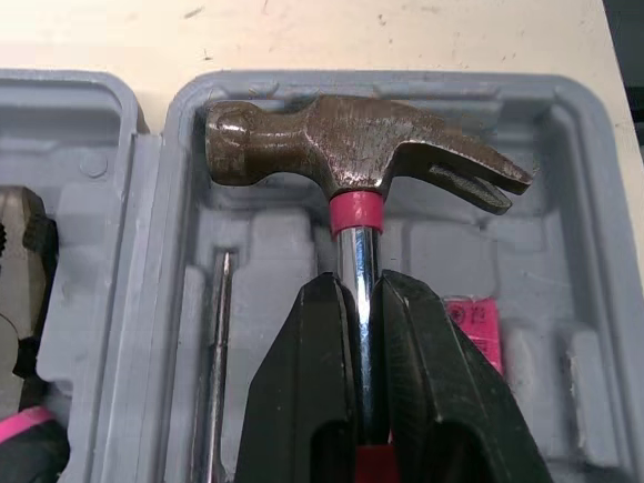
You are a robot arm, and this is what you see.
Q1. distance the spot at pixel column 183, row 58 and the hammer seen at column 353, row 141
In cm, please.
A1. 8.6 cm

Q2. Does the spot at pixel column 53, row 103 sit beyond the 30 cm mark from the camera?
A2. No

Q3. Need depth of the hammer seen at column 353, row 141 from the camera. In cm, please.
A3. 10.1 cm

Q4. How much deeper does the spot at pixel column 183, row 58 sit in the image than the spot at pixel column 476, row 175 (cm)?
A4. 5.1 cm

